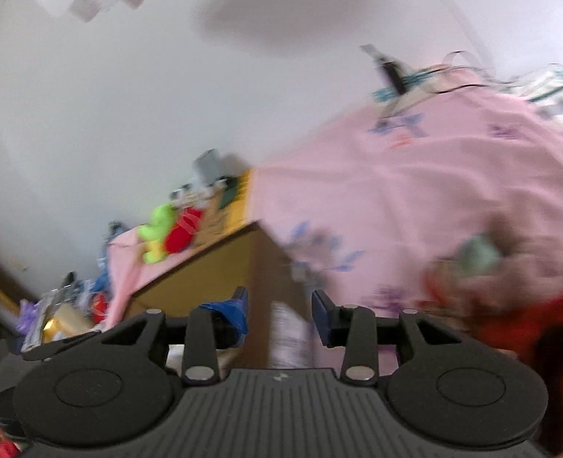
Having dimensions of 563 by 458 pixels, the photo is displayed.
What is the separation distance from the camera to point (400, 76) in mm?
432

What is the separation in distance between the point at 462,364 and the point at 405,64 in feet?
2.231

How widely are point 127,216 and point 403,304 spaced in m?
0.917

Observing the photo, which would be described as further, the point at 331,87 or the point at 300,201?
the point at 331,87

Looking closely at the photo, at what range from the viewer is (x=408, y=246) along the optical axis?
29.3 cm

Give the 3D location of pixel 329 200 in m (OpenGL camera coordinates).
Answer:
(0.079, 0.047, -0.446)

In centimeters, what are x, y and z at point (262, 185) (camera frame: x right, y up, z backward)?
(-4.5, 10.2, -63.9)

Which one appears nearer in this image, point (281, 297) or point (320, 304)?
point (320, 304)

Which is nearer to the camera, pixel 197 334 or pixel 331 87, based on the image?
pixel 197 334

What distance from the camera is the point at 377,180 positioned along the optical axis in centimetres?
40.1

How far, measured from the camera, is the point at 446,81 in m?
0.434

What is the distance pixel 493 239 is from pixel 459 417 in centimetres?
21.6

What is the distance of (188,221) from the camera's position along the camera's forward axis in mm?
714

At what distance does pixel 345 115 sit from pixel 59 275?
1.605 m

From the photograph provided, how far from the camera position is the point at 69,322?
0.695 metres

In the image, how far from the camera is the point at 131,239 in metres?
0.813

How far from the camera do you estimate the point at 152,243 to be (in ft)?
2.357

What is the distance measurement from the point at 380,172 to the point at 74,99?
84.0 cm

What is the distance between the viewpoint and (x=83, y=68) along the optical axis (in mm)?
507

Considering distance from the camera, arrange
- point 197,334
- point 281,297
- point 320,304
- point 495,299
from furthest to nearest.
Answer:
1. point 281,297
2. point 495,299
3. point 320,304
4. point 197,334

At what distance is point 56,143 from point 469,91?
115.1cm

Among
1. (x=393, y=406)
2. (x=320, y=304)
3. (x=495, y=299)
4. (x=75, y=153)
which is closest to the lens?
(x=393, y=406)

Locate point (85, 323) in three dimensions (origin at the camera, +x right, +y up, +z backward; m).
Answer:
(-0.690, -0.333, -0.740)
